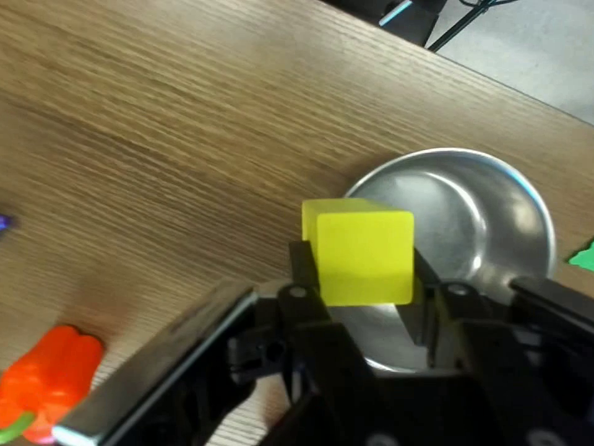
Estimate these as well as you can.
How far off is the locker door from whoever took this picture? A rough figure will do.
not found
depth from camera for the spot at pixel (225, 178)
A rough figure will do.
around 26 cm
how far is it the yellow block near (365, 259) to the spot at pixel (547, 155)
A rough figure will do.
around 19 cm
